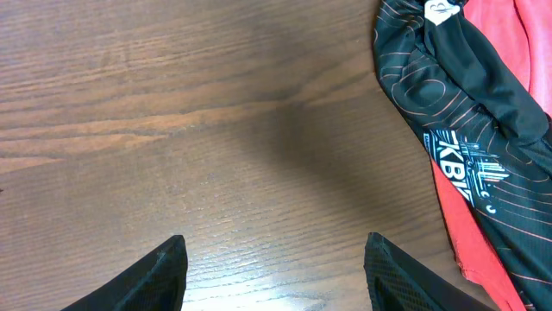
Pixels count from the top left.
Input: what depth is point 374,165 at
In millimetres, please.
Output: 271
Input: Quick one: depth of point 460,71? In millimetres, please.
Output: 257
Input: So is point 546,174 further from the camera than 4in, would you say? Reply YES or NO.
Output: YES
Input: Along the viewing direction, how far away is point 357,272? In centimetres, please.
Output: 25.1
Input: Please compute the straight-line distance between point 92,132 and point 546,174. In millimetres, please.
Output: 410
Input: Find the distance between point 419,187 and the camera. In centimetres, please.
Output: 26.8
